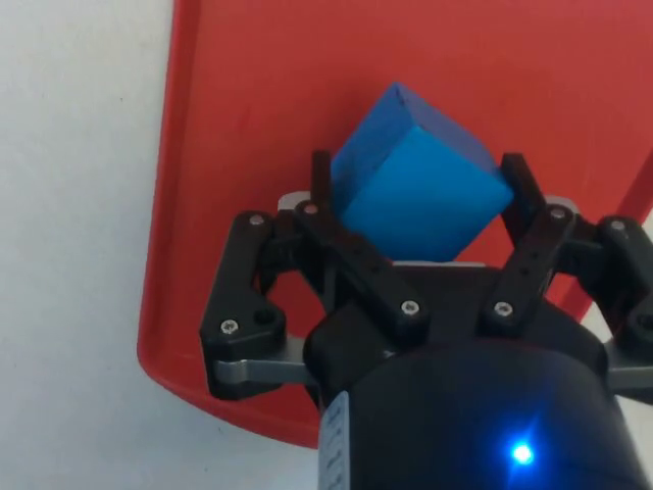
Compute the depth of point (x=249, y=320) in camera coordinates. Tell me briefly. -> About 14.7 cm from the camera.
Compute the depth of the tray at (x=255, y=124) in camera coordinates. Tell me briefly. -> About 31.5 cm from the camera.
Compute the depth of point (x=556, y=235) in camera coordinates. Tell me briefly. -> About 16.1 cm from the camera.
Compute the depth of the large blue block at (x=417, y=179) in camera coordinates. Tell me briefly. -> About 18.9 cm from the camera.
